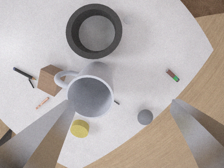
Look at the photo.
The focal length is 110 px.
Along the approach vector, what's the offset from the TCP to the ball seen at (x=145, y=116)?
about 4.7 in
What movement along the gripper's own three axes takes its tips to the cap seen at (x=79, y=128)?
3.7 in left, 6.0 in down, 5.0 in forward
How far does the arm still need to advance before the fingertips are even with the block seen at (x=48, y=80)?
about 4.1 in
For pointing straight at the ball seen at (x=145, y=116), is the needed shift up or down in the camera frame?
down
does the mug seen at (x=89, y=90) fall within 8 in of gripper tips
yes
The battery seen at (x=172, y=75) is how far from the camera?
about 9.4 in
How much approach distance remains between the fingertips and the drill bit seen at (x=42, y=102)?
about 5.6 in
